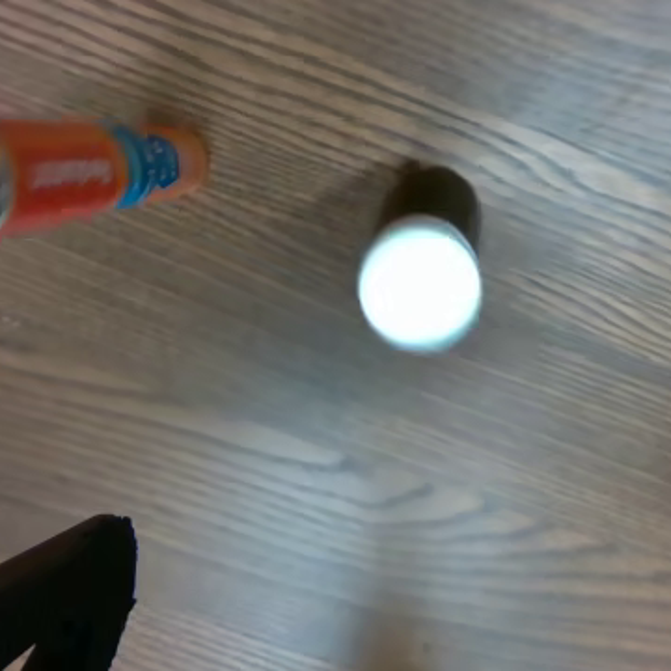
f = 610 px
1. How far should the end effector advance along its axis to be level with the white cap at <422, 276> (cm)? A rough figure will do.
6 centimeters
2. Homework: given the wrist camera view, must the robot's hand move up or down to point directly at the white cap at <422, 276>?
Up
